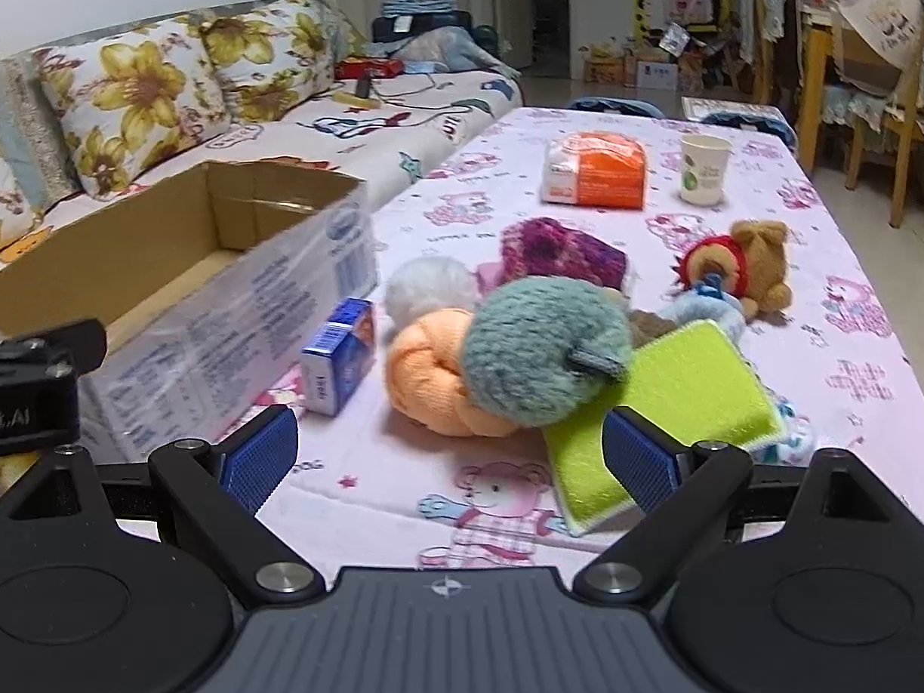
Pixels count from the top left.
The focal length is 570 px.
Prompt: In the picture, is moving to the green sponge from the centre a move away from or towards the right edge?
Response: towards

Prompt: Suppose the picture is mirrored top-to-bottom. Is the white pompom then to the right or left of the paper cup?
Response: left

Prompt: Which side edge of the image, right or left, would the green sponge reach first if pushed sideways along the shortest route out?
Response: right

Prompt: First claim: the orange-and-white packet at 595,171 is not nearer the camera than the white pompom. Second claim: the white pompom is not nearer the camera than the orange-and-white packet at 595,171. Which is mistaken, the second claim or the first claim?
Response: the second claim

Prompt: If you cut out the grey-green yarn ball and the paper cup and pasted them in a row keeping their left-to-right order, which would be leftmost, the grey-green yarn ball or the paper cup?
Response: the grey-green yarn ball

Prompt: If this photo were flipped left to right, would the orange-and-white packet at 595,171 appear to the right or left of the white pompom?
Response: left

